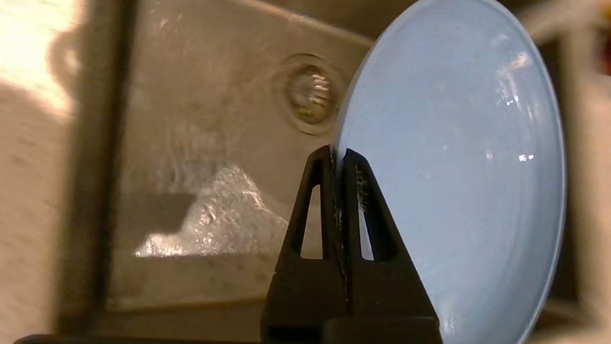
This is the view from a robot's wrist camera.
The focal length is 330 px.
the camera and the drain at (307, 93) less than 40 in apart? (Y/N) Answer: Y
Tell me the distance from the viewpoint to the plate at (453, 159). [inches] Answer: 7.4 in
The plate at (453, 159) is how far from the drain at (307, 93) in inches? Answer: 12.0 in
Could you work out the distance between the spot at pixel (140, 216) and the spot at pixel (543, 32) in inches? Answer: 21.5 in
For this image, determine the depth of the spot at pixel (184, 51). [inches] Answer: 15.4 in
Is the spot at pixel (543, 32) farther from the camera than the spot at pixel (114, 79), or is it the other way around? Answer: the spot at pixel (543, 32)
